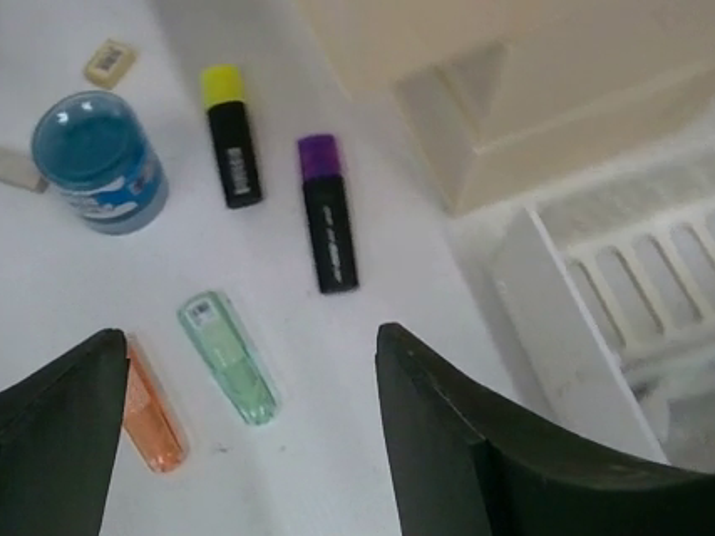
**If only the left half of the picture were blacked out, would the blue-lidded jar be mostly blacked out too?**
Yes.

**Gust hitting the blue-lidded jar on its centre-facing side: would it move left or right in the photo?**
Left.

